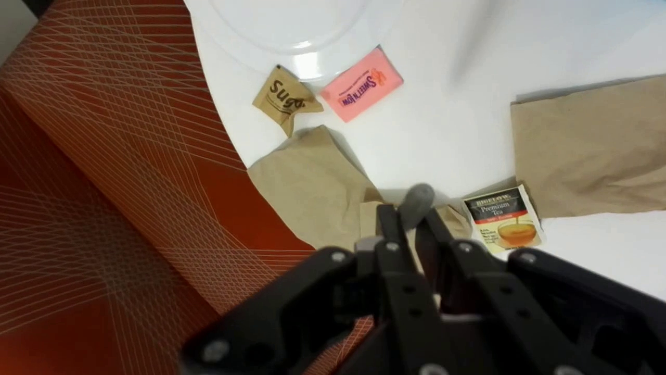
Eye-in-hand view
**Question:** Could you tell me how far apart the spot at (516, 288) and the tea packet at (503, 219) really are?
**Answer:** Around 254 mm

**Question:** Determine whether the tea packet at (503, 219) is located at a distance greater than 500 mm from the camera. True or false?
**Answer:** False

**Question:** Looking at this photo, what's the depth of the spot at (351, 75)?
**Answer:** Around 306 mm

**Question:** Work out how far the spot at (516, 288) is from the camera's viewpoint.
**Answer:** Around 98 mm

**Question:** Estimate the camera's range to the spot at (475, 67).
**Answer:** Around 285 mm

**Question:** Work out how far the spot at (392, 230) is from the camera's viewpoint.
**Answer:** Around 142 mm

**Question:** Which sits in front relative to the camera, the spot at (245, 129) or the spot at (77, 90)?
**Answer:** The spot at (245, 129)

